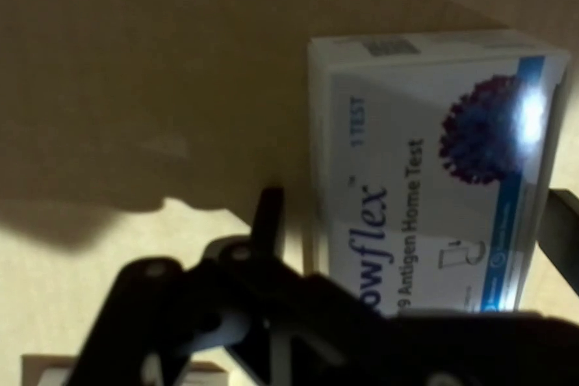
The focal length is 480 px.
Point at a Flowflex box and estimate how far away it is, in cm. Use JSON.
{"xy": [435, 104], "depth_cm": 12.8}
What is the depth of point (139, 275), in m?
0.104
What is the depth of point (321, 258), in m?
0.150
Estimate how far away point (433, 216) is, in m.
0.143
